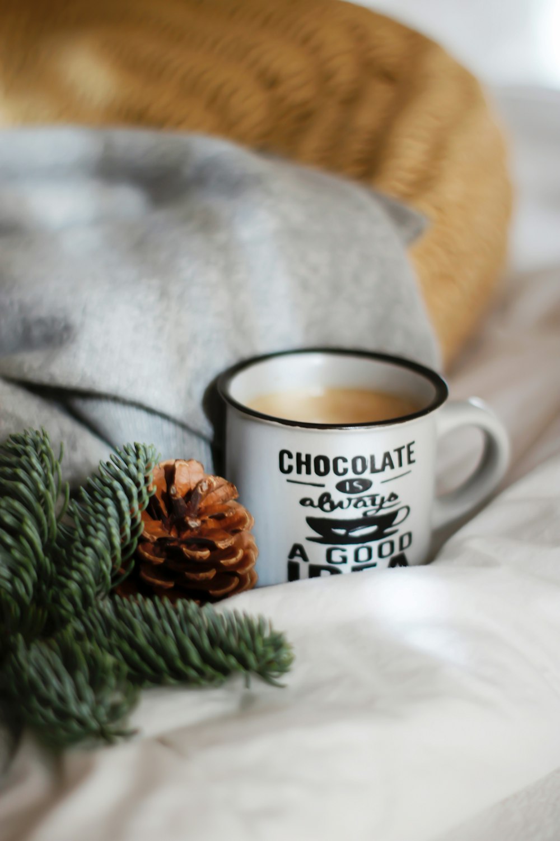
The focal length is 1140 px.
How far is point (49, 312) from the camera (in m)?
0.45
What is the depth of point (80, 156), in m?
0.53
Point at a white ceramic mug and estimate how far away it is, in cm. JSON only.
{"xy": [348, 464], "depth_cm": 43.6}
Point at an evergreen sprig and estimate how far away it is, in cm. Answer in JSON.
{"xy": [187, 642], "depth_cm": 35.8}
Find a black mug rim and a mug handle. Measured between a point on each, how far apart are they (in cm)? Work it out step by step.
Black mug rim: at (335, 351), depth ≈ 50.1 cm
Mug handle: at (486, 464), depth ≈ 51.0 cm
Gap across the image ≈ 8.4 cm
Depth gap = 51.0 - 50.1 = 0.9 cm
Distance = √(gap across the image² + depth gap²) = √(8.4² + 0.9²) = 8.4 cm
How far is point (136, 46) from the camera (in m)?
0.65
